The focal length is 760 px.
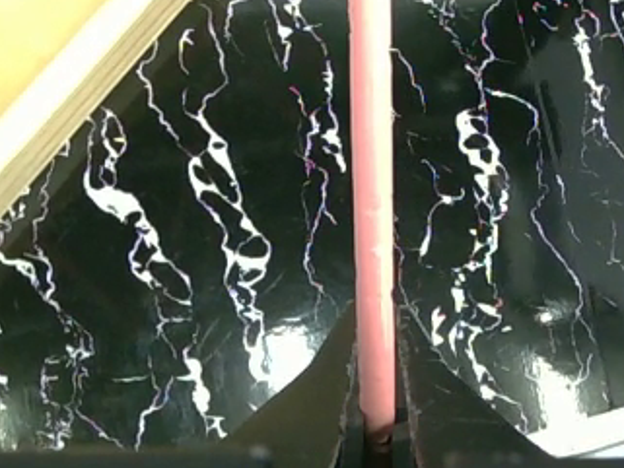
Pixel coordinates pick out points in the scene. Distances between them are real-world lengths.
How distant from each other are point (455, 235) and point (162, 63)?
198mm

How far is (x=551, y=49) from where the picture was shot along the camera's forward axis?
493mm

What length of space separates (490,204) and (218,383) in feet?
0.638

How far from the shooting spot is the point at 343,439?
8.3cm

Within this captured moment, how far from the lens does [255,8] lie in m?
0.456

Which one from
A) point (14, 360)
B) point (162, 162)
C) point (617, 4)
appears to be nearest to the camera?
point (14, 360)

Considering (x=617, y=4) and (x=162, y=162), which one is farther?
(x=617, y=4)

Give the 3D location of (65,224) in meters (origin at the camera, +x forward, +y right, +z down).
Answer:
(0.413, -0.128, -0.005)

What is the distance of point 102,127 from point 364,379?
0.355 m

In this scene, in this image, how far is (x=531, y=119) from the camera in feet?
1.574

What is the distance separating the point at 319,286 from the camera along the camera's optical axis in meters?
0.433

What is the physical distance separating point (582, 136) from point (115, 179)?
292 mm

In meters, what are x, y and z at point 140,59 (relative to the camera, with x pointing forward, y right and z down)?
(0.437, -0.095, -0.098)

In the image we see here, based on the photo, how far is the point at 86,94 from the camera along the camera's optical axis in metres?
0.400

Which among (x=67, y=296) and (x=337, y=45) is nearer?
(x=67, y=296)

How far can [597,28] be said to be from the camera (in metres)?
0.503

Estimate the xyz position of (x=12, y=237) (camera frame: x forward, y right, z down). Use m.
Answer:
(0.407, -0.152, 0.002)

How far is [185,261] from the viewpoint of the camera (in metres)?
0.421

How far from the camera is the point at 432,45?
18.72 inches

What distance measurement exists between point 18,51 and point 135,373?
0.182 meters

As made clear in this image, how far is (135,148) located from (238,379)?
5.44 inches

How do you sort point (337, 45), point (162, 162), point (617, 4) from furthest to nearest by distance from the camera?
point (617, 4), point (337, 45), point (162, 162)

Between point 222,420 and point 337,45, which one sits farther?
point 337,45
